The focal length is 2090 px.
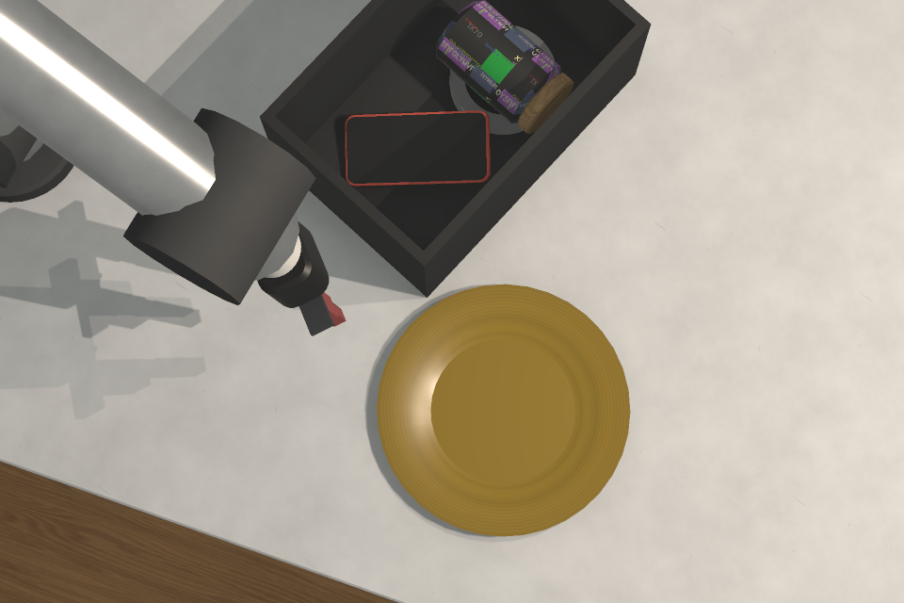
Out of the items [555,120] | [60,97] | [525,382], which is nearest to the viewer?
[60,97]

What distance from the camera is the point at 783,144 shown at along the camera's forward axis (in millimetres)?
2034

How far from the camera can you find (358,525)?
1976 millimetres

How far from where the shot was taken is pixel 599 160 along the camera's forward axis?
2032mm

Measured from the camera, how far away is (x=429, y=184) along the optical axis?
202.6cm

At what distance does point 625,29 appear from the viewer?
6.280 feet

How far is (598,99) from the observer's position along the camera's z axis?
6.435ft

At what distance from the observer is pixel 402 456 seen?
1.973 m

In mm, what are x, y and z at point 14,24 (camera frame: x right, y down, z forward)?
(-305, -193, 1458)

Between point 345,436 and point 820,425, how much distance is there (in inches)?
17.80

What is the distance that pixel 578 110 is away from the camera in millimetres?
1910

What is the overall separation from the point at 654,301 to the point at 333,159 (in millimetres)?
339

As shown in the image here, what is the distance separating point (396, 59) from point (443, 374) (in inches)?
12.33

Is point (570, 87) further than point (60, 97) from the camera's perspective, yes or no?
Yes

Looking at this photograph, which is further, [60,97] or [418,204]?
[418,204]

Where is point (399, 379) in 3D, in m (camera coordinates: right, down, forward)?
(-0.050, 0.074, 1.985)

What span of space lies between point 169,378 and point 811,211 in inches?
25.10
